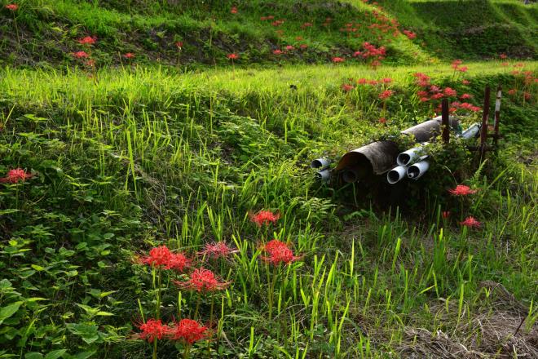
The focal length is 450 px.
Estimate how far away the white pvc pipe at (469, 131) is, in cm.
614.5
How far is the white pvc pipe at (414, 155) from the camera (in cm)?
462.5
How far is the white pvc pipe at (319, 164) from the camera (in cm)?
482.8
